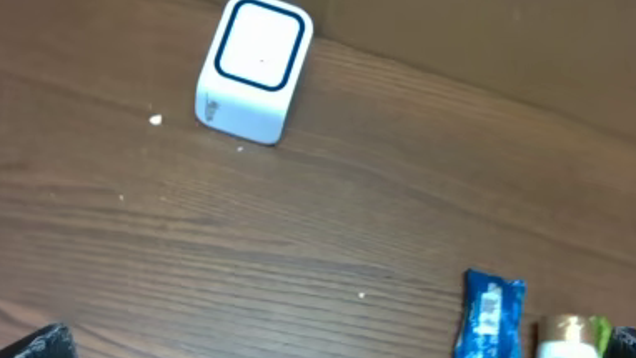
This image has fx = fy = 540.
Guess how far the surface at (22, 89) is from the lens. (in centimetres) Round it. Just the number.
55
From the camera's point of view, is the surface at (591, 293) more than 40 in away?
No
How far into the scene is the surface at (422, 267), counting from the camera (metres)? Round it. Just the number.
0.53
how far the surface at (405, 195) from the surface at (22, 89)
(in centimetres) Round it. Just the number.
40
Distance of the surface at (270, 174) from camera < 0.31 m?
No
